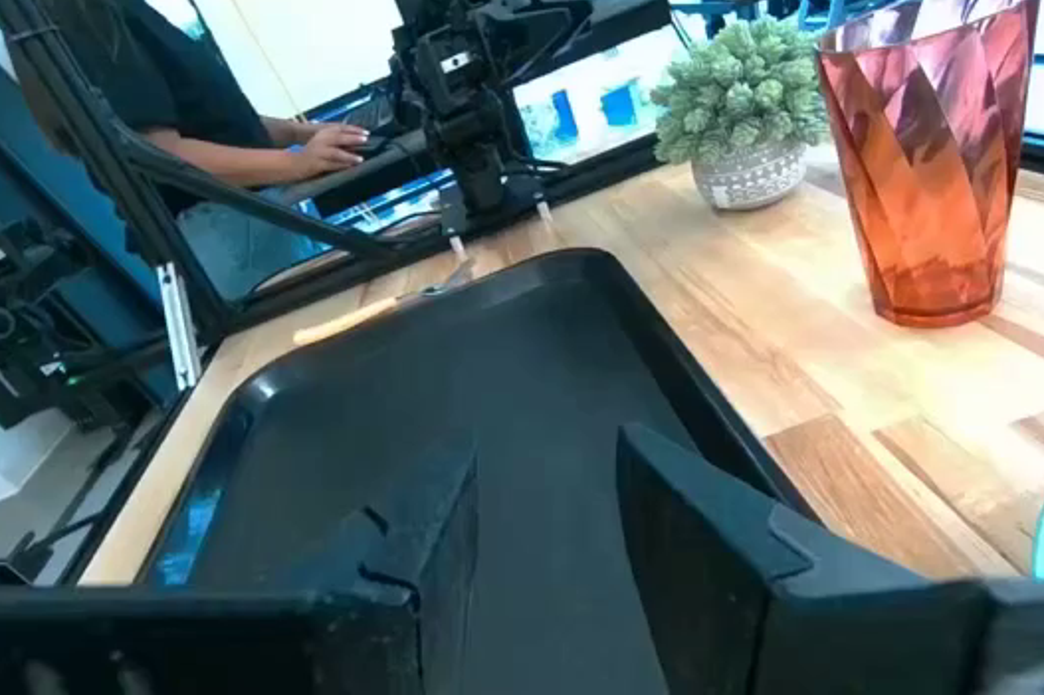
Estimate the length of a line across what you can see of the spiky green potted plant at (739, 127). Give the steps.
Real size ≈ 14.4 cm
Edges: (723, 31), (752, 206)
Size in the image = √((752 - 723)² + (206 - 31)²) = 177 px
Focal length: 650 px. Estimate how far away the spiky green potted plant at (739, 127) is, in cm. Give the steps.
Distance from the camera = focal length · real size / size in the image = 650 · 14.4 / 177 = 52.9 cm
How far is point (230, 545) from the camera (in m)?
0.416
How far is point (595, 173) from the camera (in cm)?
75.7
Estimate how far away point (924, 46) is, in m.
0.275
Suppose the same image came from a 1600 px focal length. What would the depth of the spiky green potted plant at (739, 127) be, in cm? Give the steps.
Distance from the camera = focal length · real size / size in the image = 1600 · 14.4 / 177 = 130.2 cm
